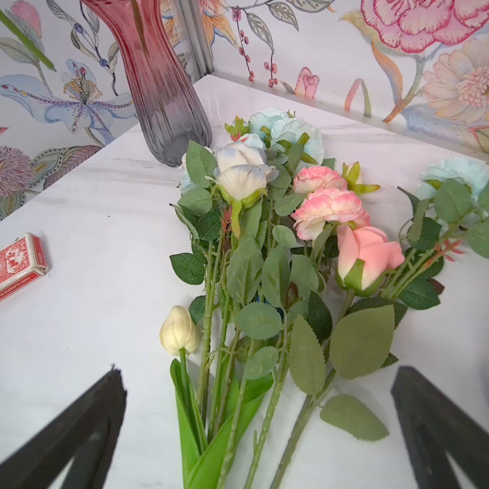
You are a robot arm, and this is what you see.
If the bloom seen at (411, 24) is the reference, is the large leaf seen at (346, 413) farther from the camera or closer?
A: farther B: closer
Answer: B: closer
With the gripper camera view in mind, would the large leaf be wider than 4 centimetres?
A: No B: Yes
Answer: A: No
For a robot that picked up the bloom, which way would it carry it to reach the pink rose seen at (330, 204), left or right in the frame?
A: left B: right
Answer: A: left
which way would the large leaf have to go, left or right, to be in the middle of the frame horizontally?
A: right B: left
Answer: B: left
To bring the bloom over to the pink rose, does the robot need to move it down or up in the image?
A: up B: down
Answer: B: down
